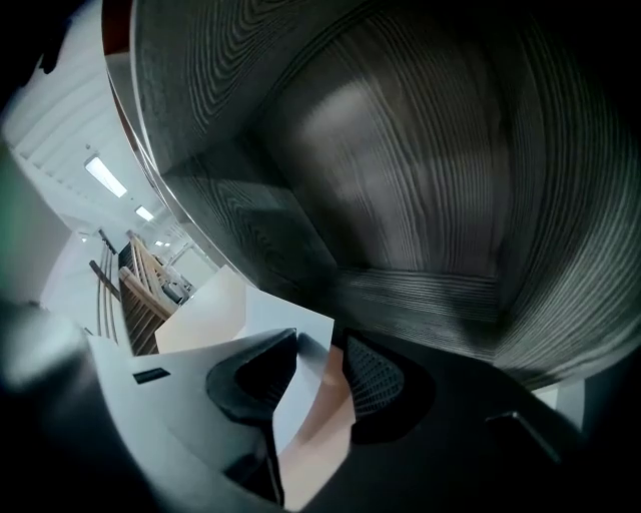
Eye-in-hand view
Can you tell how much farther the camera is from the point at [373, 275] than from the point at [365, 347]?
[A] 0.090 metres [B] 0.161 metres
B
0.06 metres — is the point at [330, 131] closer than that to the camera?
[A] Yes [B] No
B
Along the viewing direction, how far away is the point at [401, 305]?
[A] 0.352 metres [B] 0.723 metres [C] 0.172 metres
C
